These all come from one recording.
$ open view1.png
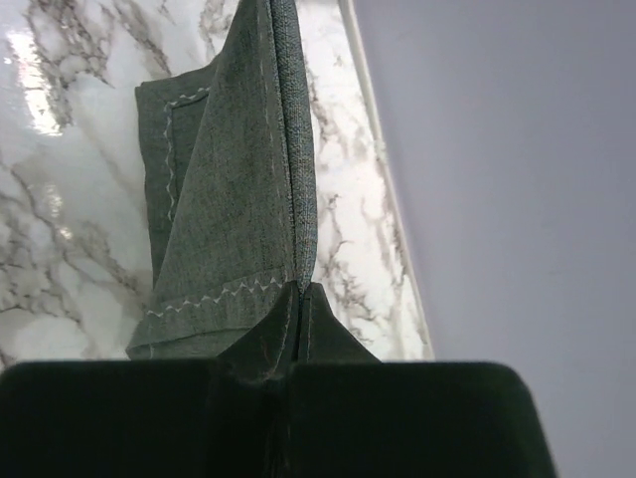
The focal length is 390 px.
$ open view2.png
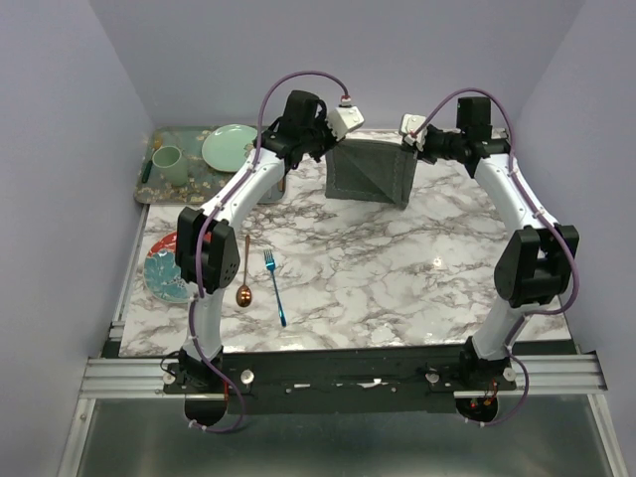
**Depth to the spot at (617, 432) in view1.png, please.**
~0.339 metres

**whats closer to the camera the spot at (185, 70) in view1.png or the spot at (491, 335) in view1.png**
the spot at (185, 70) in view1.png

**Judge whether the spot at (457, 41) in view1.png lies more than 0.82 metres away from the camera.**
no

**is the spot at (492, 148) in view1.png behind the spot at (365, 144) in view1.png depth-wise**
no

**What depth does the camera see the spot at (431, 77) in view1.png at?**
~0.429 metres

